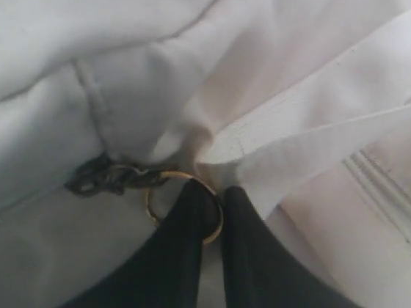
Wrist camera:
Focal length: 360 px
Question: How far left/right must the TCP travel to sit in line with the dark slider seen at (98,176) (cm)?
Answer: 3.9 centimeters to the left.

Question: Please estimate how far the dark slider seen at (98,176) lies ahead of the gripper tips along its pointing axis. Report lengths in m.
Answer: Around 0.008 meters.

